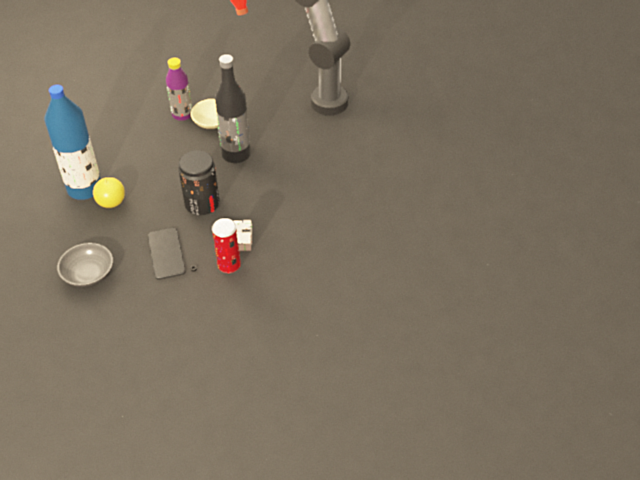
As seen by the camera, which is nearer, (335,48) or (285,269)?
(285,269)

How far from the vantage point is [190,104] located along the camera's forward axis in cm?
237.9

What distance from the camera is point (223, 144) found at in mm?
2247

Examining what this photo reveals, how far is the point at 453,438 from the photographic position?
1755 mm

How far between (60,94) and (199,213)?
0.422m

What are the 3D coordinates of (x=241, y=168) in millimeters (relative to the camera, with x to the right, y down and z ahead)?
(-201, -183, 2269)

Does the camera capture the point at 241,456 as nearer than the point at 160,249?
Yes

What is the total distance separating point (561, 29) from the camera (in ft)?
8.710

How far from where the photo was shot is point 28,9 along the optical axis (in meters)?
2.746

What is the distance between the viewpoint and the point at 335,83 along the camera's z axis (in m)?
2.348

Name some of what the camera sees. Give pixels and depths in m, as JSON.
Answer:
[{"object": "bowl", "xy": [205, 114], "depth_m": 2.403}, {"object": "bottle", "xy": [178, 91], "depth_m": 2.320}]

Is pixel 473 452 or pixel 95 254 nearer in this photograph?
pixel 473 452

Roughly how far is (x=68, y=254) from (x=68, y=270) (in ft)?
0.124

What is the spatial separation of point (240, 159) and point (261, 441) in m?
0.804

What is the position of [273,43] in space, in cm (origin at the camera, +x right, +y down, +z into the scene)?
(-13.7, -58.0, 262.0)

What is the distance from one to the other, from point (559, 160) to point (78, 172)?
1206 mm

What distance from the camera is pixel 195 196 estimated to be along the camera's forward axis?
6.906 ft

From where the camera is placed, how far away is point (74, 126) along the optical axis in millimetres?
2037
